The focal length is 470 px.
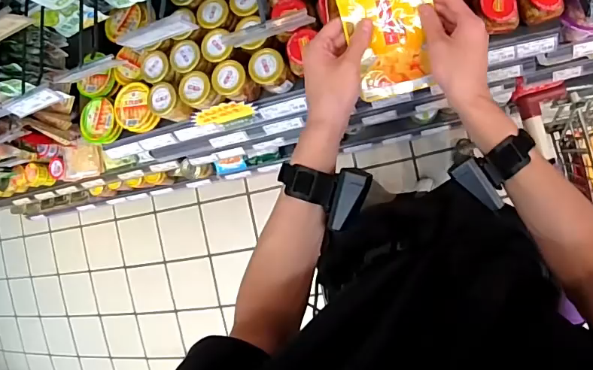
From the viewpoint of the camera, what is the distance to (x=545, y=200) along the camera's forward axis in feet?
1.421

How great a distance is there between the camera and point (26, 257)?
197.7cm

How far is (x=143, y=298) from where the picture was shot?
1814 millimetres

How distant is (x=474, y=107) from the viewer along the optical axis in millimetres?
463

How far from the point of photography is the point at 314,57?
50.7cm

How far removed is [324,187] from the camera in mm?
506

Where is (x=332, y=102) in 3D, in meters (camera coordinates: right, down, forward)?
(0.039, -0.089, 0.498)

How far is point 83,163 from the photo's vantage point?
4.576ft

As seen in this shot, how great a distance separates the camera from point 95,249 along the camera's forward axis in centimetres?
190.9

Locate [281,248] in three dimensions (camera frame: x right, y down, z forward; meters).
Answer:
(-0.015, 0.067, 0.494)

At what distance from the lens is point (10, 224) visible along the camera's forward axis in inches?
78.72
